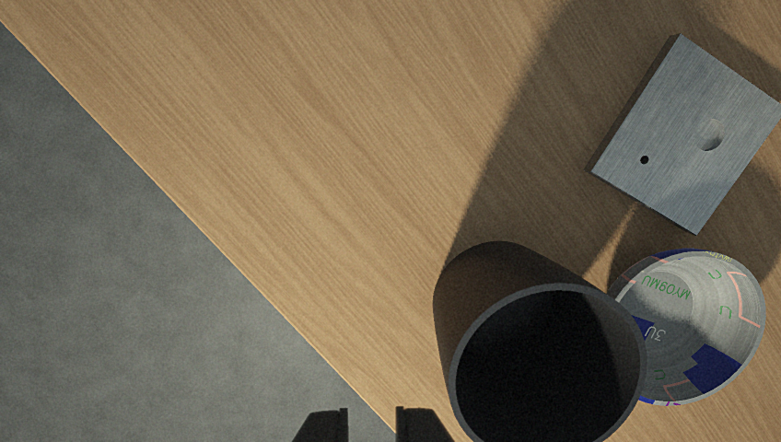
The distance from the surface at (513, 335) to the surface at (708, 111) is 6.9 inches.
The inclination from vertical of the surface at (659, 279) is 90 deg.
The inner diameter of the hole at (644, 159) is 0.2 inches.
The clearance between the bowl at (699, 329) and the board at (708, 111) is 0.5 inches.
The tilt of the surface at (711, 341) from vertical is 42 deg.
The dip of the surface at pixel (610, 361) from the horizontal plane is 87 deg.
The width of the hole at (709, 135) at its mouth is 0.7 inches.
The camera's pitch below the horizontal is 76 deg.
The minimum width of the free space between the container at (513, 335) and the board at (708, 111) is 2.2 inches.
